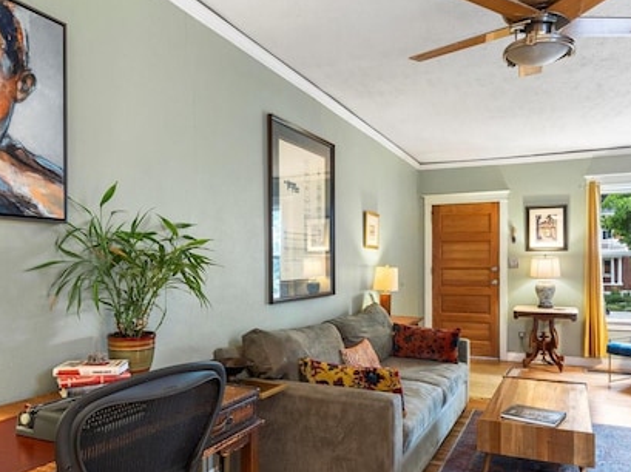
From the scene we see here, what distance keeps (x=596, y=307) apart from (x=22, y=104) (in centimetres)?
609

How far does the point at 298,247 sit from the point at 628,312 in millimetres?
4741

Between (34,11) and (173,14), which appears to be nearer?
(34,11)

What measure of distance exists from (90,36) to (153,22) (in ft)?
1.32

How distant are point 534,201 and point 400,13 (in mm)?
4297

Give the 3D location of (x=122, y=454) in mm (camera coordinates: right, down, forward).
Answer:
(-466, 531, 1194)

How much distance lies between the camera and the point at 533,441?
2.62 m

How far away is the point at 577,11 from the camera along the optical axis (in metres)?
2.16

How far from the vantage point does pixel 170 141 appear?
8.36 feet

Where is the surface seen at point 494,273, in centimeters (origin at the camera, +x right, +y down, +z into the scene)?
(236, 51, 642)

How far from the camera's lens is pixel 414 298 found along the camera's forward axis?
6569 mm

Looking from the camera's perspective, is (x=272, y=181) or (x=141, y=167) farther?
(x=272, y=181)

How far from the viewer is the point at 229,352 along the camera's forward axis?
2.79 meters

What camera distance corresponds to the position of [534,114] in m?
4.59

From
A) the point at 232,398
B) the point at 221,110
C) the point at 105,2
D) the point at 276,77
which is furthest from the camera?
the point at 276,77

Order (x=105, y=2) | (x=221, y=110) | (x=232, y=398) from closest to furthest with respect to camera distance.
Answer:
(x=232, y=398) → (x=105, y=2) → (x=221, y=110)

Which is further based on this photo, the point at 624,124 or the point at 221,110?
the point at 624,124

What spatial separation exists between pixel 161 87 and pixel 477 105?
2.85m

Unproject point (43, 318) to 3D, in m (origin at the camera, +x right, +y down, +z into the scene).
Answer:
(-1.03, 0.32, 1.91)

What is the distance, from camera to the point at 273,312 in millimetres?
3357

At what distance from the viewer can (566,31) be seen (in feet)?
7.67

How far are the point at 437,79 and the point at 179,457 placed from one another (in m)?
3.21

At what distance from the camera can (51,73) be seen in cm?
196
